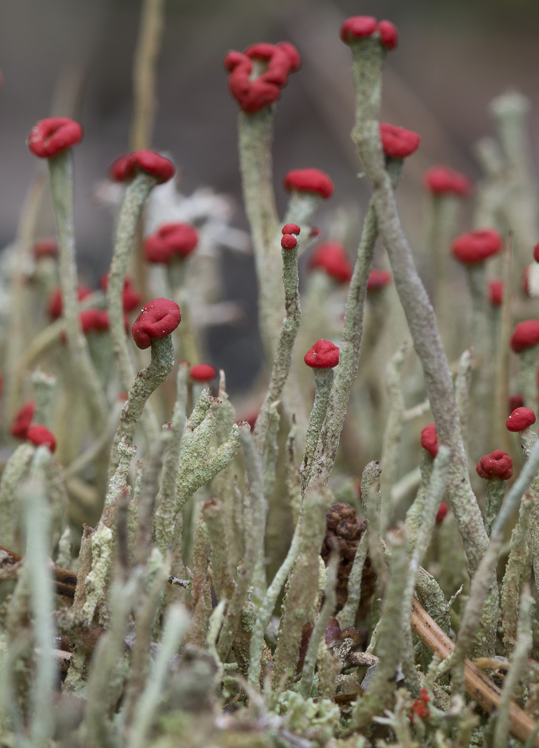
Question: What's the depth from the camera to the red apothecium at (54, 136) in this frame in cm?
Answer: About 6 centimeters.

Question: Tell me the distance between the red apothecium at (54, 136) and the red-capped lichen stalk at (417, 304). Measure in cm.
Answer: About 2 centimeters.

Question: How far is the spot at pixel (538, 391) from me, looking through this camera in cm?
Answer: About 6 centimeters.

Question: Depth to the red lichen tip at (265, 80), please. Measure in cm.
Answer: About 6 centimeters.

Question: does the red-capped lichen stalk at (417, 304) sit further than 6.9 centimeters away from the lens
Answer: No.

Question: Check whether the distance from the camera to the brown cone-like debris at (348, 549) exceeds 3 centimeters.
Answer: Yes.

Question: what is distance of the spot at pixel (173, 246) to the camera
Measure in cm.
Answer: About 7 centimeters.

